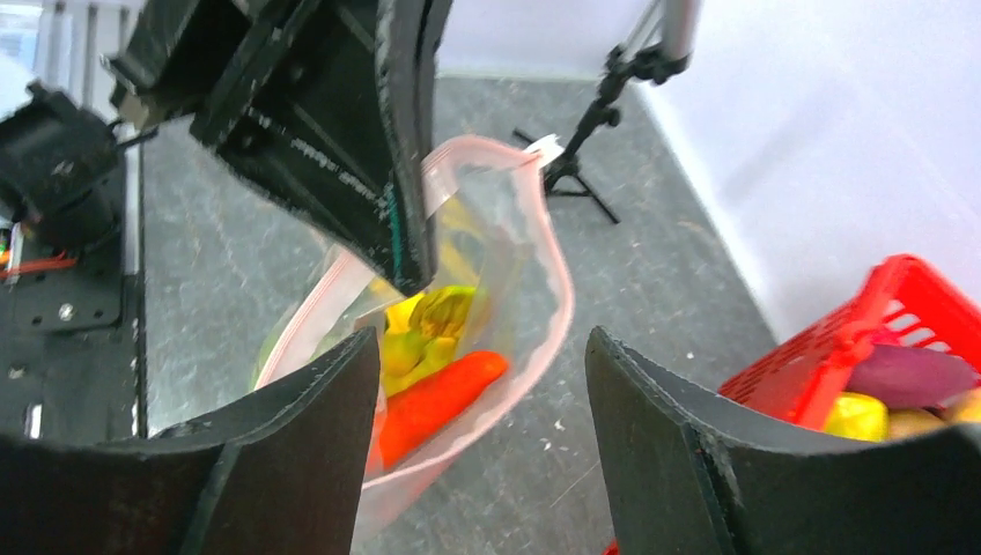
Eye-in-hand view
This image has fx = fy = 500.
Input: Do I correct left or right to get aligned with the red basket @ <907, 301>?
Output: For the red basket @ <907, 301>, it's right.
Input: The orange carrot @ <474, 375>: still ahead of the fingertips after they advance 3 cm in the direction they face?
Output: yes
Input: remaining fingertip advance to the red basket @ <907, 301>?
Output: Something like 16.7 cm.
